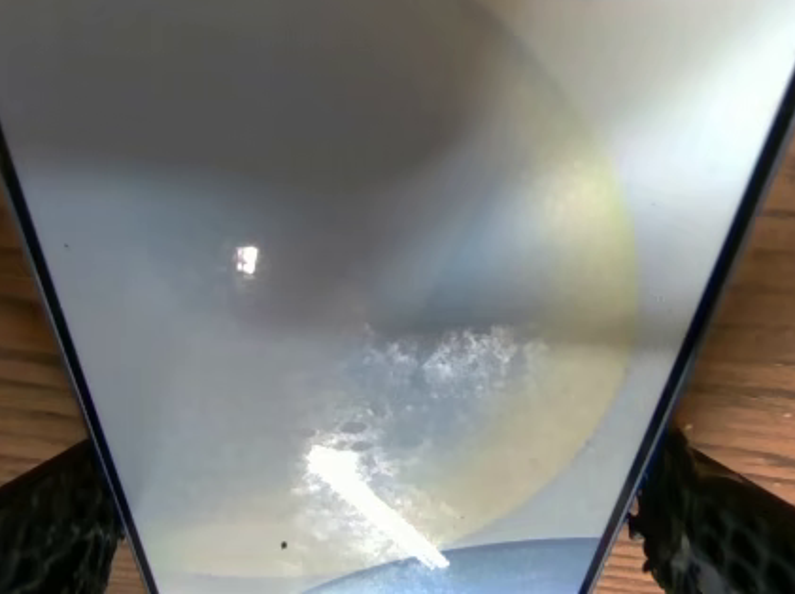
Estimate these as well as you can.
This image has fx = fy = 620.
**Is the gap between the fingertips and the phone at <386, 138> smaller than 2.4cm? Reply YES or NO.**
NO

